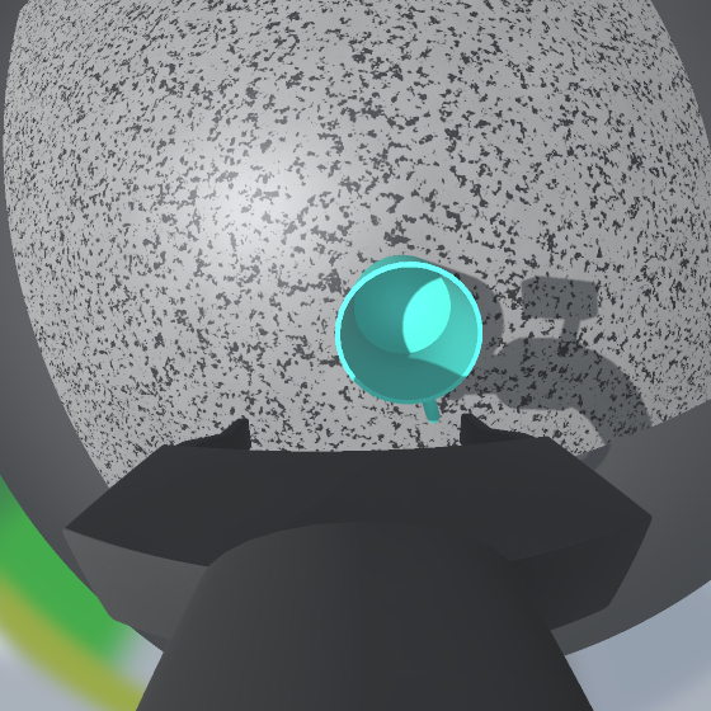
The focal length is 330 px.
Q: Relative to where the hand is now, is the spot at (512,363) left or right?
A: right
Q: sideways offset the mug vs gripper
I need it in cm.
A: right 4.7 cm
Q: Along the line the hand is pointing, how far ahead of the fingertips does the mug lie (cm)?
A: 14.0 cm
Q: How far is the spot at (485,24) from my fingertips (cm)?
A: 36.2 cm
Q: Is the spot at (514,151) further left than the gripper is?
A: no
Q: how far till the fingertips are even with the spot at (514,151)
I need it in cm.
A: 10.5 cm
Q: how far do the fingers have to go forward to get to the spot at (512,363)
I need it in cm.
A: 13.9 cm
